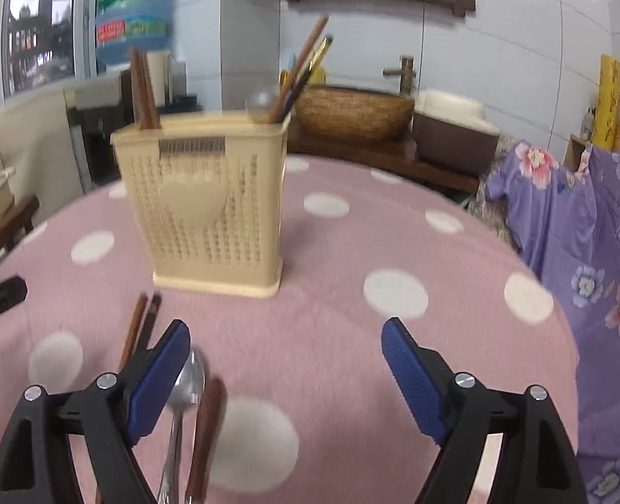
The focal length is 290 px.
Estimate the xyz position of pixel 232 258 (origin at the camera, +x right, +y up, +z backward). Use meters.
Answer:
(-0.068, -0.006, -0.248)

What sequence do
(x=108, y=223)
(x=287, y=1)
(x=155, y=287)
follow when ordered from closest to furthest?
(x=155, y=287) → (x=108, y=223) → (x=287, y=1)

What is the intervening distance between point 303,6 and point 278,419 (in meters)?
1.330

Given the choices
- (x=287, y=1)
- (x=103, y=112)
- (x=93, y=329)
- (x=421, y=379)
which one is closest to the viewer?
(x=421, y=379)

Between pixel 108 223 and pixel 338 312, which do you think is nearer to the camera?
pixel 338 312

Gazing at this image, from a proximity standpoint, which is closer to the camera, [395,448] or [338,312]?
[395,448]

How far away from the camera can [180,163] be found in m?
0.193

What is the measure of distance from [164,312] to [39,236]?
1.065 feet

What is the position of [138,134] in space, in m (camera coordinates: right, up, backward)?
(-0.127, 0.088, -0.176)

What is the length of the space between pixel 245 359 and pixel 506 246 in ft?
1.319

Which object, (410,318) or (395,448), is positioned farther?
(410,318)

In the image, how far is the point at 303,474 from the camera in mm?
142

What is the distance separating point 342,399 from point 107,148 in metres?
1.054

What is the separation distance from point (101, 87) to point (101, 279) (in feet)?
2.453

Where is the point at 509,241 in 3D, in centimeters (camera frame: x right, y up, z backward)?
(51.5, 2.4, -61.1)

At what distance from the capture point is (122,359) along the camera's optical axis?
0.616 feet

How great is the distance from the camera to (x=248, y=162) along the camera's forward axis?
0.193 meters

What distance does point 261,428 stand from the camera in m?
0.166

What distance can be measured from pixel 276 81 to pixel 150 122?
1.059 meters

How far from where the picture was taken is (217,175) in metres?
0.199

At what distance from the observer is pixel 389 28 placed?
2.727ft

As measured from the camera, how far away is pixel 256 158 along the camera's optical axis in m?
0.193

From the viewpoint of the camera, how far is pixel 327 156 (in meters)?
0.741
